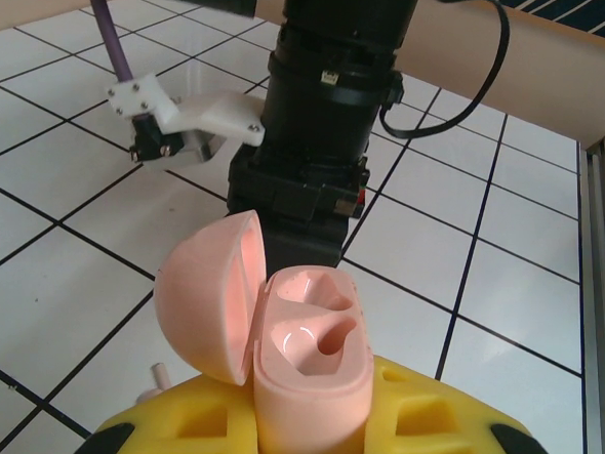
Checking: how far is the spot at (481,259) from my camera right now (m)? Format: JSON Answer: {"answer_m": 0.364}
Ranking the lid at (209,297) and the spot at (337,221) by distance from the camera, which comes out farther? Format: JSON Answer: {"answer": "spot at (337,221)"}
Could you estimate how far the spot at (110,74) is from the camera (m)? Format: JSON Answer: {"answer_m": 0.469}
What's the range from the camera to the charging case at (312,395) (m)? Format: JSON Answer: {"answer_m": 0.060}
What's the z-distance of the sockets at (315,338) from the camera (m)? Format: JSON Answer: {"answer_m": 0.077}
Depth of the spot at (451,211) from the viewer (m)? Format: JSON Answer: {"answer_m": 0.404}
